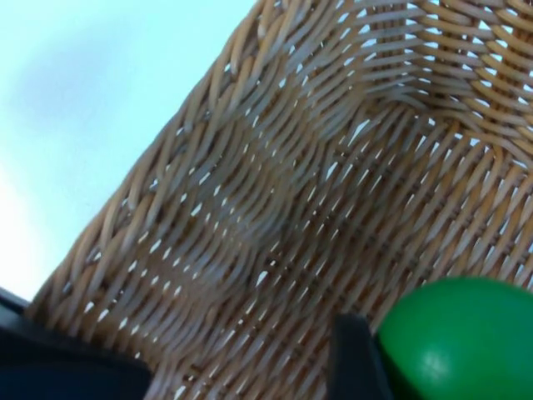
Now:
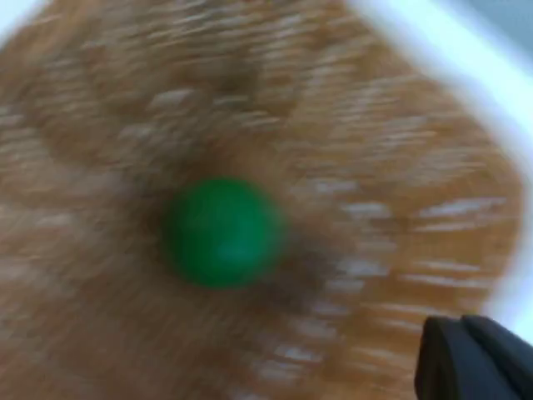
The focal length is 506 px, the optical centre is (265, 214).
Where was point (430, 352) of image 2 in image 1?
on the gripper
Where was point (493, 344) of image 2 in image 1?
on the gripper
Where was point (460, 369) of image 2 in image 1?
on the gripper
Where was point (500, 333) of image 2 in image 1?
on the gripper
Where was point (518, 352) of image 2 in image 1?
on the gripper
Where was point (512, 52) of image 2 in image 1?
out of view
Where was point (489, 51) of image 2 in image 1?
out of view
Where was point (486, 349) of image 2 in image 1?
on the gripper
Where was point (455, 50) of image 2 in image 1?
out of view
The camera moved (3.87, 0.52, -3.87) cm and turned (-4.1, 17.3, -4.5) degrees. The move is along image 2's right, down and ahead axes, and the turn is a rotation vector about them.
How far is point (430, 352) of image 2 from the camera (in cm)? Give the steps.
Same point in image 1: it moves with the camera, so can't triangulate
Depth by eye ≈ 11.3 cm
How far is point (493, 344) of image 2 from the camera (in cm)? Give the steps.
Same point in image 1: it moves with the camera, so can't triangulate
Depth by eye ≈ 10.4 cm
